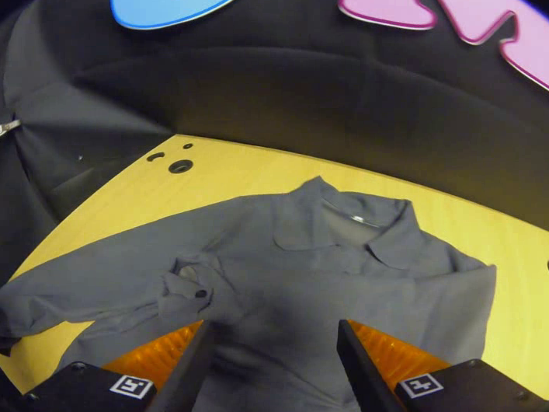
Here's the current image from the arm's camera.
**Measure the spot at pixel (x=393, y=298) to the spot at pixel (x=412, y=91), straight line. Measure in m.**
0.315

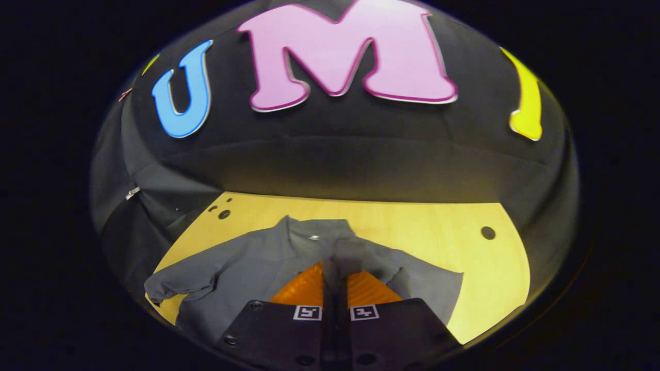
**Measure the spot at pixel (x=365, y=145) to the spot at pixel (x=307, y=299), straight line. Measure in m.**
0.295

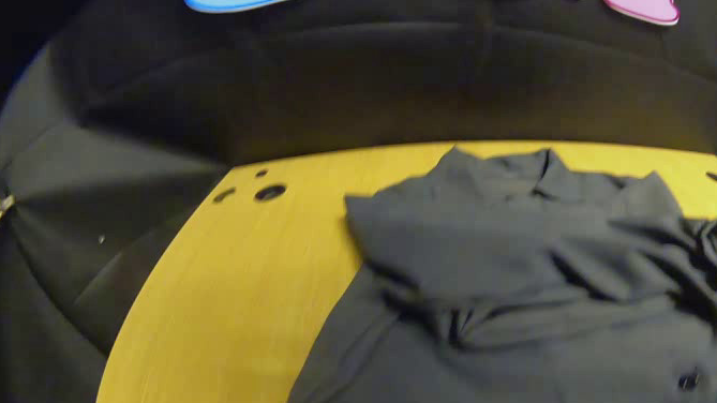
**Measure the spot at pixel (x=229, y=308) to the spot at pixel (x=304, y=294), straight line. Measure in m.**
0.092

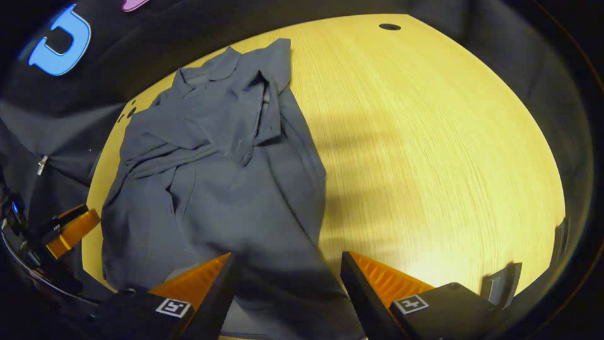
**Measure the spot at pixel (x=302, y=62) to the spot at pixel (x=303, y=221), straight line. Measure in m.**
0.321

